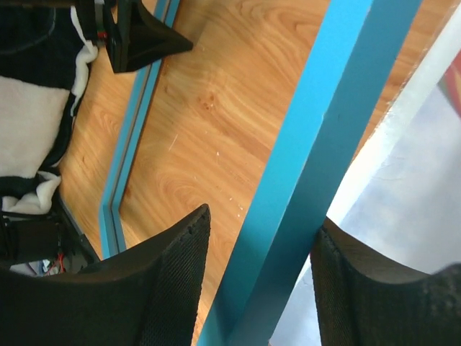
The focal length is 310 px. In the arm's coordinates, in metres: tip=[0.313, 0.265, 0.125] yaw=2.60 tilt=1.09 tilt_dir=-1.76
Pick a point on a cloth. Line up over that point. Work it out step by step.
Cloth: pixel (32, 54)
Where the gripper would land: (338, 209)
Gap right in the image ≈ -0.392 m
Gap up in the image ≈ 0.202 m
Image right, in the arm's axes = (cos(yaw), sin(yaw)) = (cos(2.60), sin(2.60)) = (-0.857, 0.516)
Image up, in the arm's axes = (-sin(yaw), cos(yaw)) = (-0.516, -0.857)
Move = gap right × image right + gap up × image up = -0.392 × (-0.857, 0.516) + 0.202 × (-0.516, -0.857) = (0.232, -0.375) m
Goal = tip + move = (0.313, 0.265) + (0.232, -0.375) = (0.545, -0.110) m
Distance to move = √(0.232² + (-0.375)²) = 0.441 m
Already lined up (within 0.02 m)? 0.441 ≥ 0.02, so no
